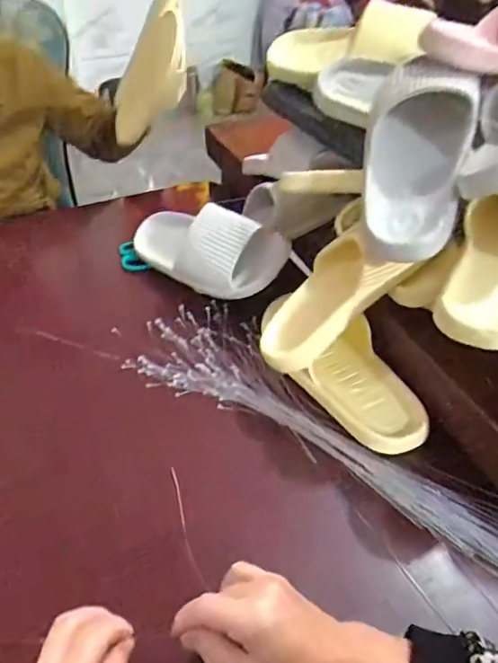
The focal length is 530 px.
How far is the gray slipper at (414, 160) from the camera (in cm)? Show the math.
Opposite edges: (430, 59), (386, 261)
Actual span across the line of sight ≈ 20.1 cm
Span in the image = sqrt((430 - 386)^2 + (261 - 59)^2) = 207 px
Depth = focal length * actual span / span in the image = 530 * 20.1 / 207 = 51.5 cm
